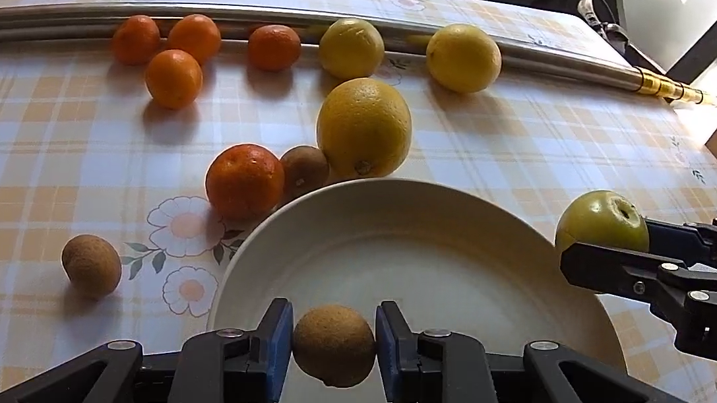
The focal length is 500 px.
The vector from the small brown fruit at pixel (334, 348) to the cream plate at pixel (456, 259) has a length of 13.7 cm.
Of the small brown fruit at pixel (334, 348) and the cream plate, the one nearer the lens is the small brown fruit.
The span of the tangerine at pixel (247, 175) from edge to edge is 3.8 cm.
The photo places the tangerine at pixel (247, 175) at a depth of 23.2 cm.
